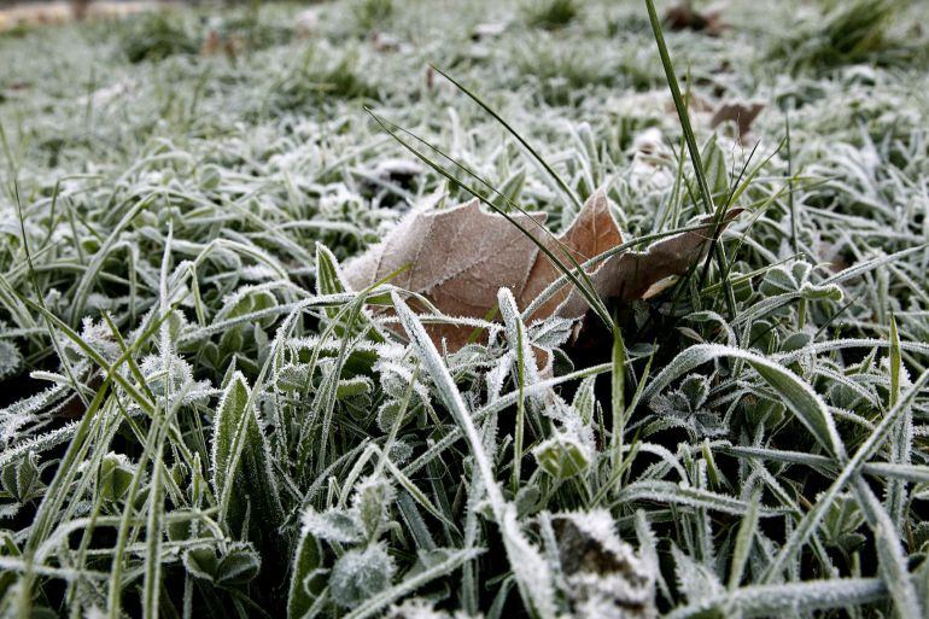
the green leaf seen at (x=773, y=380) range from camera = 22.6 cm.
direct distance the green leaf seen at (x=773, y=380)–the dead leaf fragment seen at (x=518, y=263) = 9.6 cm.
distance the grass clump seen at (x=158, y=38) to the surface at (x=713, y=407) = 96.7 cm.
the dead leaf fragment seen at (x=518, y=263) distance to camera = 28.5 cm.
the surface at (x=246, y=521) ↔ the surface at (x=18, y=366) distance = 14.2 cm.
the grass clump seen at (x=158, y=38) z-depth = 102.8 cm.
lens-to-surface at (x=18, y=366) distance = 31.4 cm.
